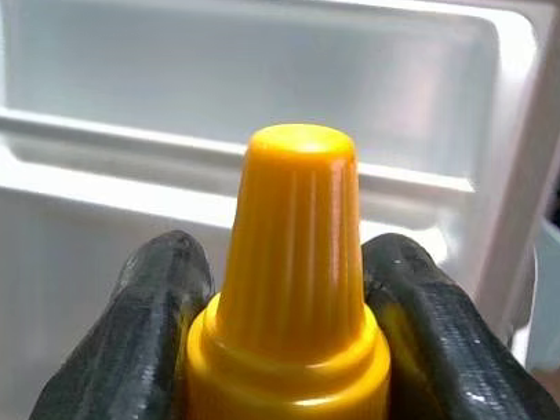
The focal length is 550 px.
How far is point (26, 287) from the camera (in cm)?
45.0
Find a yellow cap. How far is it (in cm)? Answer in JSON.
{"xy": [287, 375], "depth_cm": 6.6}
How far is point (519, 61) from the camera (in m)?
0.302
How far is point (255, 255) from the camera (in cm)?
6.5
